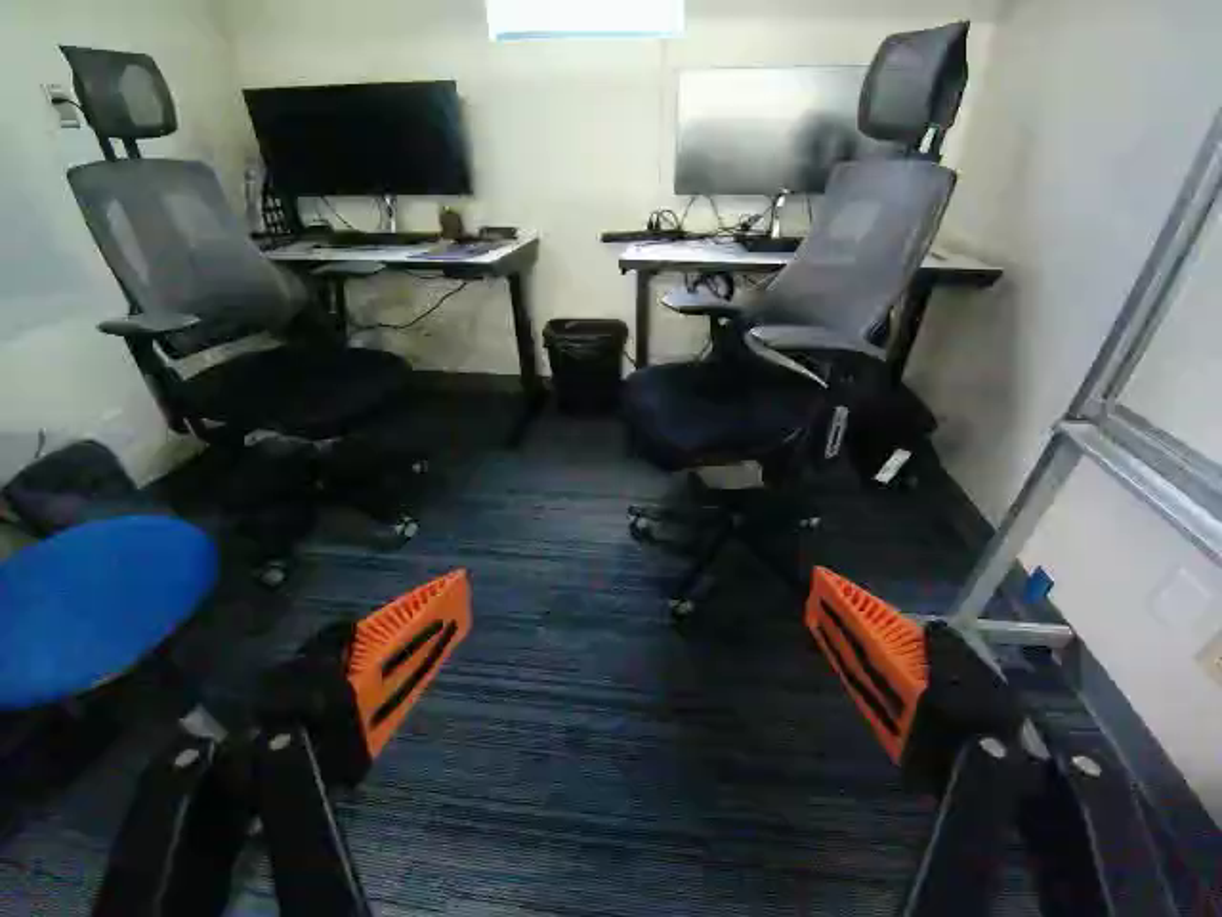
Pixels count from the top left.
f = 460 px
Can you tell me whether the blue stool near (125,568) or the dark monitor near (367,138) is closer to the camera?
blue stool
